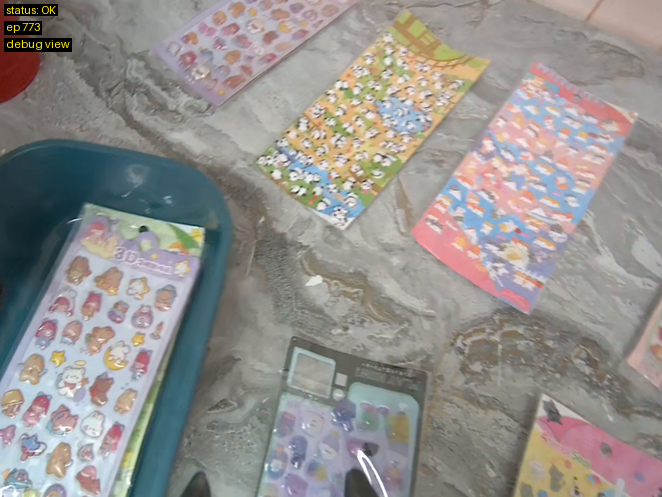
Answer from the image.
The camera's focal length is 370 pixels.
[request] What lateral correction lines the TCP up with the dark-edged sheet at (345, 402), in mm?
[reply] Right: 41 mm
